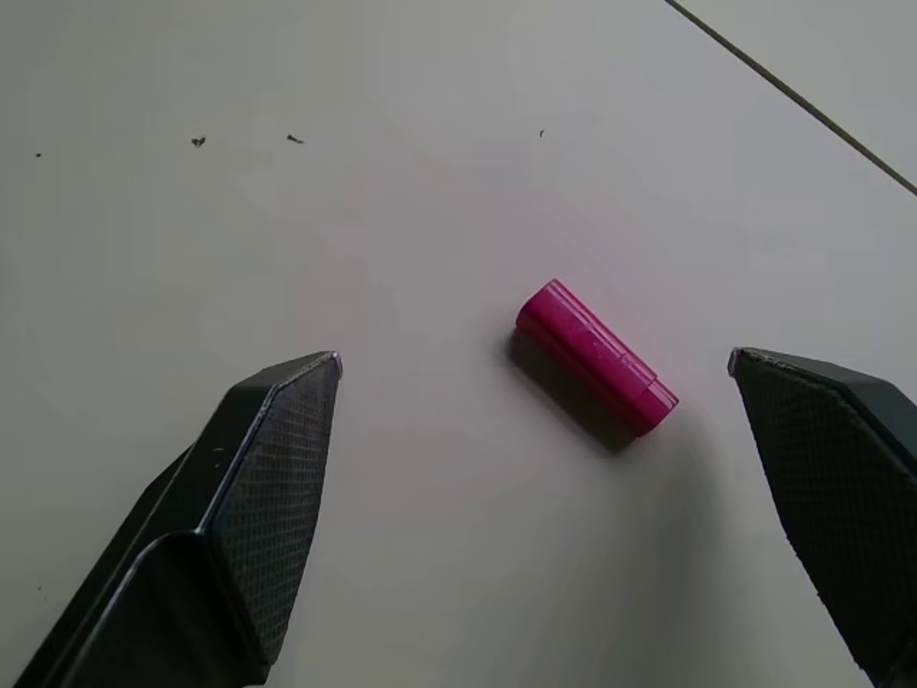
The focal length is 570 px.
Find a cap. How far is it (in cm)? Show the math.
Position in the image: (595, 360)
Opposite edges: (529, 298), (663, 418)
Apparent span = √((663 − 529)² + (418 − 298)²) = 180 px
Actual span ≈ 3.3 cm
Distance = focal length × actual span ÷ apparent span = 570 × 3.3 ÷ 180 = 10.4 cm
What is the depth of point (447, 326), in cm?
11.7
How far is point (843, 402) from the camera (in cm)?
7.0
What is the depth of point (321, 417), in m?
0.090
